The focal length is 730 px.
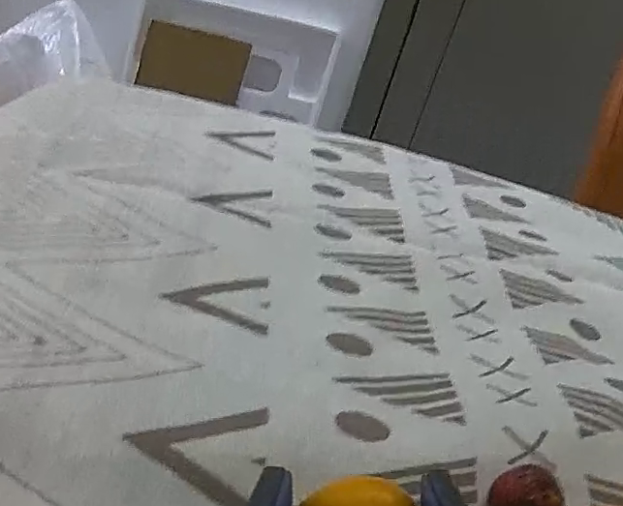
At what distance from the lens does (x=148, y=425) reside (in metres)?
0.211

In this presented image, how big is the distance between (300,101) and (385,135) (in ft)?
0.727

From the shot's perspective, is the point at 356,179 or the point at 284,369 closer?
the point at 284,369

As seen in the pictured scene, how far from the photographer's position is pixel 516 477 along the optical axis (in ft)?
0.701

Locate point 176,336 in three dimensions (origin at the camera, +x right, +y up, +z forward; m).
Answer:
(-0.048, -0.029, 0.254)

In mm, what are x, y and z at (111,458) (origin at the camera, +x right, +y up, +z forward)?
(-58, -58, 196)

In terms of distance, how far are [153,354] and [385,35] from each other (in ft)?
4.848

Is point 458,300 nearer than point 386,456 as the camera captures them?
No

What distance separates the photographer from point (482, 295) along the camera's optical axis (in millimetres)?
337

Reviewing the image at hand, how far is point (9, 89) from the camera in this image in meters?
1.443

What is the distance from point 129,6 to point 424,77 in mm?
712

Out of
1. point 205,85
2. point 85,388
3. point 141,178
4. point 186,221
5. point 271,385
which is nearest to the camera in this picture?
point 85,388

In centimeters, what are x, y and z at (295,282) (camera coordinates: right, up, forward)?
(-0.7, -1.3, 30.4)

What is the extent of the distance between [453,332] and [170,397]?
134 millimetres

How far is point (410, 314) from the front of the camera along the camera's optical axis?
308 mm

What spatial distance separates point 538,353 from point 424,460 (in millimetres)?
100

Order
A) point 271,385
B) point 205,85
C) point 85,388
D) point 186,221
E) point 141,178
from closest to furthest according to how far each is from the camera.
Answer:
point 85,388, point 271,385, point 186,221, point 141,178, point 205,85

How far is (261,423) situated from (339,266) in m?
0.120

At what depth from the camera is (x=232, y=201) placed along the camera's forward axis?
0.356 metres

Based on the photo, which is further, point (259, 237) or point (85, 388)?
point (259, 237)

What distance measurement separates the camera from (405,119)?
5.561ft

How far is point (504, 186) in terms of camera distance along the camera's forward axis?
0.480 meters

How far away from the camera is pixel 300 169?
0.409 meters
